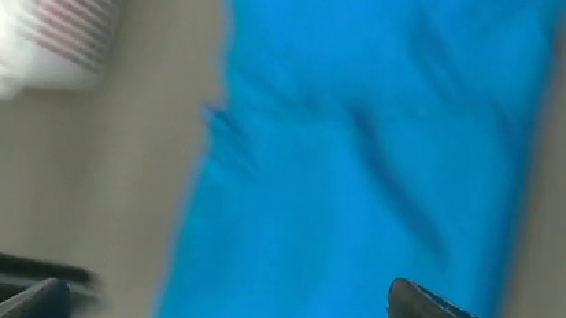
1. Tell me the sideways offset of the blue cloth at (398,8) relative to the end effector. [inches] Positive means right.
+4.3
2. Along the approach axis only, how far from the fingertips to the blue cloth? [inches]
10.1
